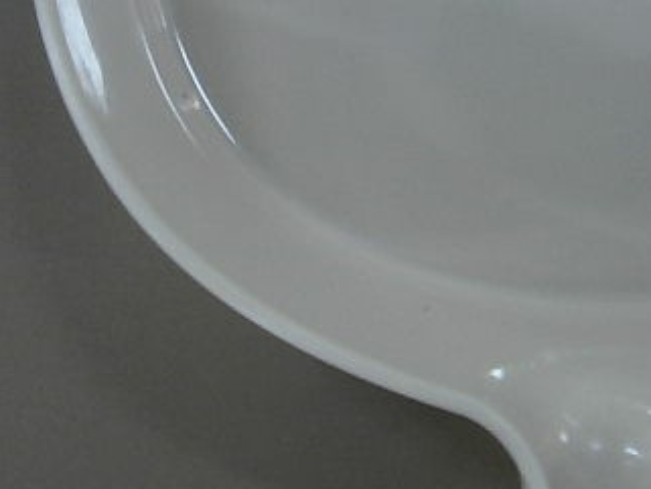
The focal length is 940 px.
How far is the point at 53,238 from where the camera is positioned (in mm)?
218

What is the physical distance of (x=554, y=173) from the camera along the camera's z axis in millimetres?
209

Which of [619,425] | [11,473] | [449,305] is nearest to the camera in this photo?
[619,425]

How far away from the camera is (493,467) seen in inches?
8.50

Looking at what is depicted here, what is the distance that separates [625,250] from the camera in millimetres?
209

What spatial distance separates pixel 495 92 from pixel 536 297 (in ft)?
0.152

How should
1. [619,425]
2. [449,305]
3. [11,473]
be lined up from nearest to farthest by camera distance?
[619,425], [449,305], [11,473]

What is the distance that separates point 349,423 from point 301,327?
0.067 metres

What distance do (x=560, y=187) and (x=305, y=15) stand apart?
0.069 meters

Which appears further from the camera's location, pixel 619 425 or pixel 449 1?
pixel 449 1

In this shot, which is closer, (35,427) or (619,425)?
(619,425)

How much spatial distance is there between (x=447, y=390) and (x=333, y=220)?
0.228 ft

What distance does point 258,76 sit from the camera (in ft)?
0.693

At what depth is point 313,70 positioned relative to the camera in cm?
21.0

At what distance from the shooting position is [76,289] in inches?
8.60

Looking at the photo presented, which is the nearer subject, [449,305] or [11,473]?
[449,305]

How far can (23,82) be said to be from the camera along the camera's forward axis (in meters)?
0.215

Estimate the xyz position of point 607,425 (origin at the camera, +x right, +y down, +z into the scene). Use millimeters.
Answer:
(49, 31, 162)

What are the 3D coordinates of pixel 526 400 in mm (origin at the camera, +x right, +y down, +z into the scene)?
(34, 26, 157)

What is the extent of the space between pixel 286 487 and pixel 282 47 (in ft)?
0.330

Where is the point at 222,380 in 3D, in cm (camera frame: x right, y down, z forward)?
(-2.4, 3.1, 21.8)

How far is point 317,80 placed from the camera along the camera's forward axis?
21.0 cm

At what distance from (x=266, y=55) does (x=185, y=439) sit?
9.0cm
